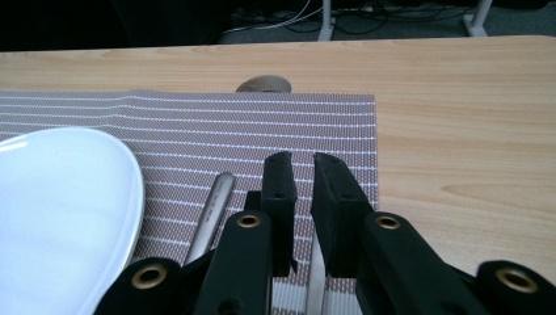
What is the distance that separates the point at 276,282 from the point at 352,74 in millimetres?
183

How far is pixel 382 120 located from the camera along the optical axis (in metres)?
0.20

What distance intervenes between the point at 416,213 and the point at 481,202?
0.04 m

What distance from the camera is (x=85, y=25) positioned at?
3.869 ft

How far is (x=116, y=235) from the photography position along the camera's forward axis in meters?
0.16

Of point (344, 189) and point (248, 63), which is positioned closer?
point (344, 189)

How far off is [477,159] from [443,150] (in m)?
0.02

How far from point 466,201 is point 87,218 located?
8.79 inches

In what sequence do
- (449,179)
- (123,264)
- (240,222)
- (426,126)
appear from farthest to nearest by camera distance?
(426,126), (449,179), (123,264), (240,222)

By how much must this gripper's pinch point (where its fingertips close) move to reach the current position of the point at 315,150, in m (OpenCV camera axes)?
(0.017, -0.011, 0.081)

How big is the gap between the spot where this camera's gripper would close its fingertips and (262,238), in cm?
5.1

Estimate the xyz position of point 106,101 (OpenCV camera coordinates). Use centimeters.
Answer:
(-16.4, -5.3, 27.2)

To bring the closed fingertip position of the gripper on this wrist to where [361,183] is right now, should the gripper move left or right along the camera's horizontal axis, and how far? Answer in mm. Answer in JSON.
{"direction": "right", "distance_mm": 41}

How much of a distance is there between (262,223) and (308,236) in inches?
3.59

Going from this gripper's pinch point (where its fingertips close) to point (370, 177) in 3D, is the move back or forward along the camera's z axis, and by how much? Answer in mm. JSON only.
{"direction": "forward", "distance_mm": 60}

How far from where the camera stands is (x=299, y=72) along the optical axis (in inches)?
10.19

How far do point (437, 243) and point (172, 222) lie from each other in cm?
14.6

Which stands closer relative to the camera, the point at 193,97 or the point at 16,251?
the point at 16,251

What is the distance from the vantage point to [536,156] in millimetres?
167

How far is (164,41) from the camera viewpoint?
132.1 centimetres

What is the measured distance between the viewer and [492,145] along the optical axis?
6.97 inches

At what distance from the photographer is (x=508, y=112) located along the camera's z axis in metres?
0.19

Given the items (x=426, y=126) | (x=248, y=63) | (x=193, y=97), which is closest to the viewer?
(x=426, y=126)

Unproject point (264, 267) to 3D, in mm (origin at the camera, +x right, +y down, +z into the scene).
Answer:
(-3, 21, 55)

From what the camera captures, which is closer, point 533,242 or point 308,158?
point 533,242

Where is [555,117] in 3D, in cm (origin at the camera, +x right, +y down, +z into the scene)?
(18.1, -2.6, 18.5)

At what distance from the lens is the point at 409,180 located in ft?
0.55
